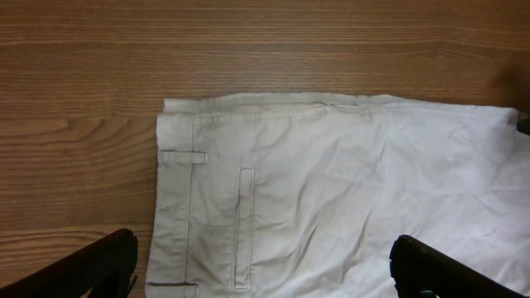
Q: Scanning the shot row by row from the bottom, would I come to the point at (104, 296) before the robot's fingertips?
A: Yes.
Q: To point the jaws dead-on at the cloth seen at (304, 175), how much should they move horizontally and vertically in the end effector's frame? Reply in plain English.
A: Shift 48 millimetres right and 107 millimetres down.
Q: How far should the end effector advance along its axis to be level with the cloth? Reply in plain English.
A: I'd say 222 millimetres.
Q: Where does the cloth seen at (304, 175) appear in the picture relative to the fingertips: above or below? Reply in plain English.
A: In the picture, the cloth seen at (304, 175) is above the fingertips.
